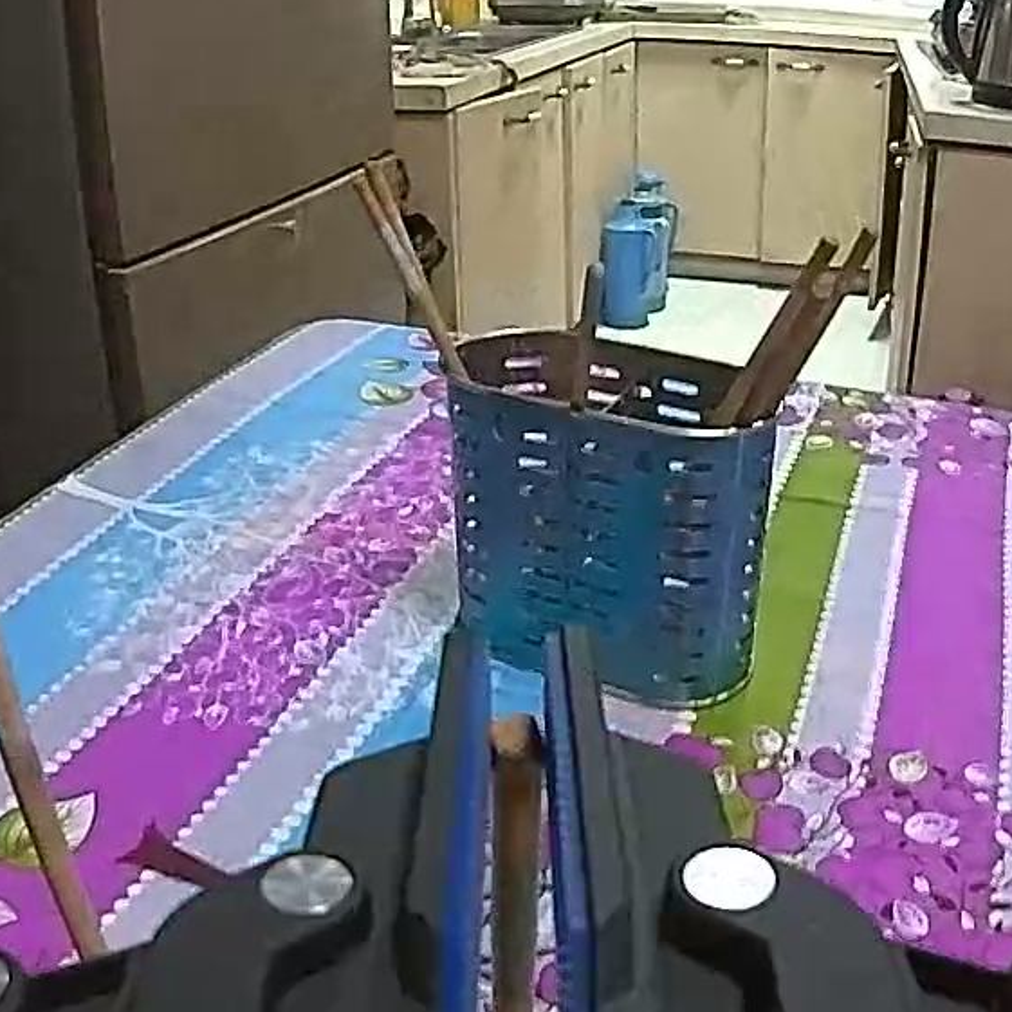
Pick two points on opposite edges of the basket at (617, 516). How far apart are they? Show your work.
Real size ≈ 13.8 cm
Edges: (455, 500), (762, 535)
Size in pixels = sqrt((762 - 455)^2 + (535 - 500)^2) = 309 px
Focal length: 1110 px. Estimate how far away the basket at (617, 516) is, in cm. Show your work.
Distance from the camera = focal length * real size / size in pixels = 1110 * 13.8 / 309 = 49.6 cm
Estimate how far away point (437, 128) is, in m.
1.896
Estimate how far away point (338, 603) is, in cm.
57.1
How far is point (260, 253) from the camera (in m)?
1.238
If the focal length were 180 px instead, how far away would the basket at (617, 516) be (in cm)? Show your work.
Distance from the camera = focal length * real size / size in pixels = 180 * 13.8 / 309 = 8.0 cm
